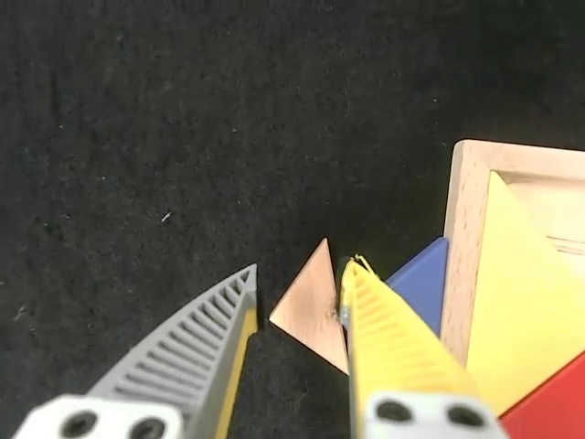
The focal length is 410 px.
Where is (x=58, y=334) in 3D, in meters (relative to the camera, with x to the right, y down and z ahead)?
(-0.082, 0.044, 0.153)

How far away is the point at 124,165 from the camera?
15.2 centimetres

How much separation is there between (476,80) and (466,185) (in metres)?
0.040

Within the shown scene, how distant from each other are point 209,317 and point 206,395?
3.0cm

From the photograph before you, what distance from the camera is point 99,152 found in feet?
0.501

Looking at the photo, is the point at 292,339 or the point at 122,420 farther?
the point at 292,339

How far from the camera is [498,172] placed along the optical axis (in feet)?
0.470

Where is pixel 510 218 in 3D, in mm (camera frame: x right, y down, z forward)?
(76, 1, 140)

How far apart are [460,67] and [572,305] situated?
9.1 centimetres

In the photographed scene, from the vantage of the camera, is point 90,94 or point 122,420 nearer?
point 122,420

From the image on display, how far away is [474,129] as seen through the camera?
0.151m

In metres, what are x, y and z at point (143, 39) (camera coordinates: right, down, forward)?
(-0.051, -0.064, 0.153)

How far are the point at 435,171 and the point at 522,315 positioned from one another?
2.21 inches

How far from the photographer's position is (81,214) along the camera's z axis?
0.153 m

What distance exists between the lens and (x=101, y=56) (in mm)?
153

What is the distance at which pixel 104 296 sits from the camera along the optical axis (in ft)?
0.500

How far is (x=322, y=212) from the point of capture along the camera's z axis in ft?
0.497

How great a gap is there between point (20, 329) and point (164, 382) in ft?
0.328

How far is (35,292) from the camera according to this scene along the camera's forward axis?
0.501 feet

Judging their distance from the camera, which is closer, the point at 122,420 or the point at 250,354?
the point at 122,420

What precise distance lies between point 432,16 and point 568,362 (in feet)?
0.420
